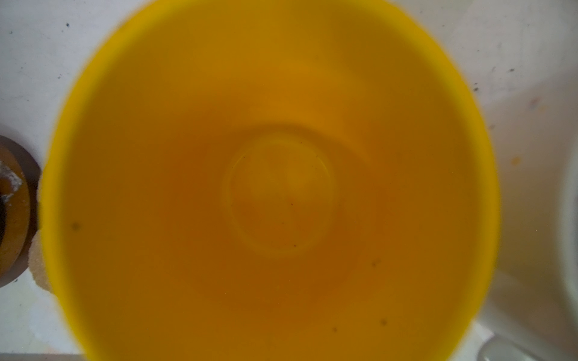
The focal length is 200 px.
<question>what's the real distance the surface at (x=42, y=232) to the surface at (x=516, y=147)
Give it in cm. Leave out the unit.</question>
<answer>22.6</answer>
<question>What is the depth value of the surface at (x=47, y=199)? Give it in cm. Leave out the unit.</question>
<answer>3.6</answer>
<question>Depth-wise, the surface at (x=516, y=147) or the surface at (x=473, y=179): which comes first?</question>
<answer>surface at (x=473, y=179)</answer>
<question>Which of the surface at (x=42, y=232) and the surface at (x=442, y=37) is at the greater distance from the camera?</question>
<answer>surface at (x=442, y=37)</answer>
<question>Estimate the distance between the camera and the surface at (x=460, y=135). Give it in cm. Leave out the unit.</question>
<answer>3.6</answer>
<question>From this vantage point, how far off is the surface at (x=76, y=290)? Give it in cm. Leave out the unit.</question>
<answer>3.7</answer>
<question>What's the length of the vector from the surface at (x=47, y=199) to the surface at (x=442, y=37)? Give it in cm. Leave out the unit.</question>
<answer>21.1</answer>
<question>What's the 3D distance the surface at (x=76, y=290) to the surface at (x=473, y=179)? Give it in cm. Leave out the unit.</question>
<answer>7.3</answer>
